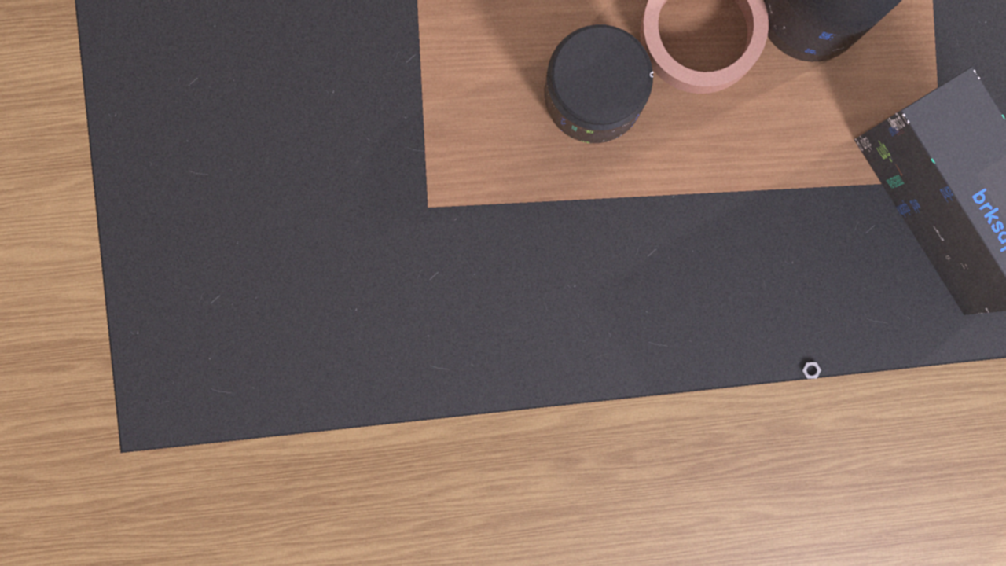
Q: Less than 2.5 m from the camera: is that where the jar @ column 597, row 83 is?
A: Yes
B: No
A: A
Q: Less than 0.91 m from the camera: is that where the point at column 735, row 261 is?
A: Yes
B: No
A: B
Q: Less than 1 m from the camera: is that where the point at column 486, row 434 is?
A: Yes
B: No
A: B
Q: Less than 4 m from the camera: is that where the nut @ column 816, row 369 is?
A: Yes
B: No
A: A
